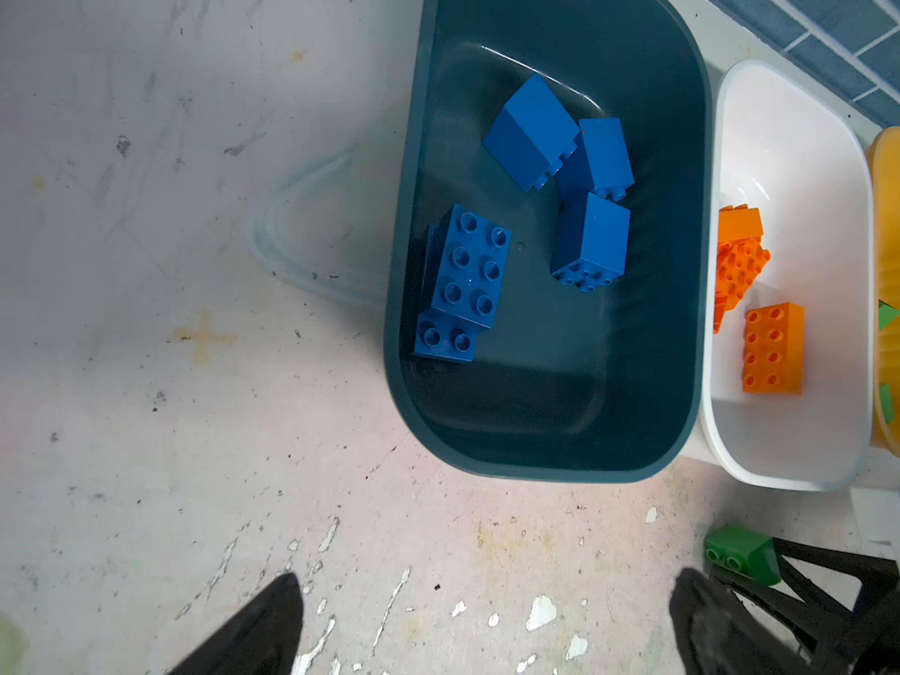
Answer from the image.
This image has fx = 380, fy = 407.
If I tell you to grab whichever is farther left in the image, which do you take, the small orange studded plastic brick at (775, 324) or the small blue lego at (535, 130)?
A. the small orange studded plastic brick
B. the small blue lego
-> B
In a mirrored, selfie-style preview of this shot, which way from the small blue lego at (535, 130) is the small orange studded plastic brick at (775, 324): left or right?
A. left
B. right
-> A
